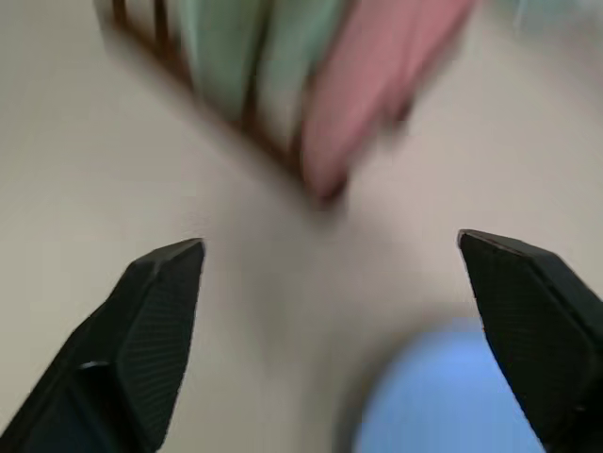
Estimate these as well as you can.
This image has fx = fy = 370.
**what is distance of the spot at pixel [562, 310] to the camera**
6.3 cm.

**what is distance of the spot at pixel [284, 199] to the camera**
24.9 cm.

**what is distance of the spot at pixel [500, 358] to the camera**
8.2 cm.

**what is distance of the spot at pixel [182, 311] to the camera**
8.2 cm.

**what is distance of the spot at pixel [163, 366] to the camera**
7.1 cm.

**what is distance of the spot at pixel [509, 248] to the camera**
7.9 cm.

